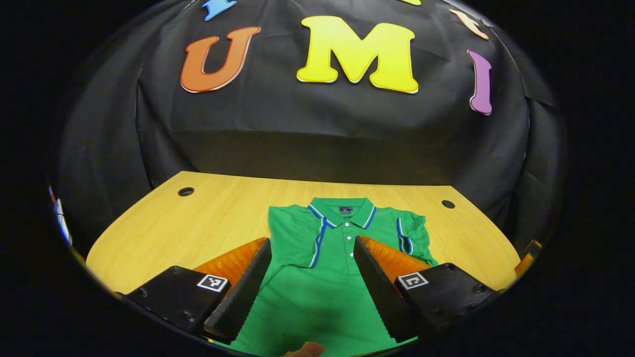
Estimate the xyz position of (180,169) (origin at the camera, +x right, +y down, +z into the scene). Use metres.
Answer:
(-0.513, -0.050, 0.439)

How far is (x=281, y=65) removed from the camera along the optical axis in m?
0.294

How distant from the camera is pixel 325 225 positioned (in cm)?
31.4

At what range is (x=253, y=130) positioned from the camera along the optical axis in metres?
0.368

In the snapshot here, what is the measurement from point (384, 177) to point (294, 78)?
0.401 m

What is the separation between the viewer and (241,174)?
0.439 meters

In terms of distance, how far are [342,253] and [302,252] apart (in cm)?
6.9

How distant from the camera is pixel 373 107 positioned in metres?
0.336

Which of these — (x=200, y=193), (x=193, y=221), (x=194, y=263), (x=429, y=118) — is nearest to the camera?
(x=194, y=263)

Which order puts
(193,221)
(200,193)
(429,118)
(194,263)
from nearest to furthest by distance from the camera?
(194,263) < (193,221) < (429,118) < (200,193)

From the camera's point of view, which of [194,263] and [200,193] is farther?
[200,193]

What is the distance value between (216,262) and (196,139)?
1.534ft

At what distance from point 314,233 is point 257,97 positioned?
38.8 cm

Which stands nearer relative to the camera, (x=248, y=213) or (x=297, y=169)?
(x=248, y=213)

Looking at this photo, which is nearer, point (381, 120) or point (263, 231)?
point (263, 231)

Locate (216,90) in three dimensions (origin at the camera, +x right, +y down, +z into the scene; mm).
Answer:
(-284, -292, 315)

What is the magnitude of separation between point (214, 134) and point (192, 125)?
103 mm

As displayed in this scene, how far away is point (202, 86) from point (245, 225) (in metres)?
0.477

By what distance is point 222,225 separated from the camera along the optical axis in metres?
0.288

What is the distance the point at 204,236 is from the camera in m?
0.246

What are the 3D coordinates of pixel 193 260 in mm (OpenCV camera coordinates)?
(-219, 160, 185)

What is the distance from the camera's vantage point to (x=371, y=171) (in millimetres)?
433

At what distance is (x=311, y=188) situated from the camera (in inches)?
18.12
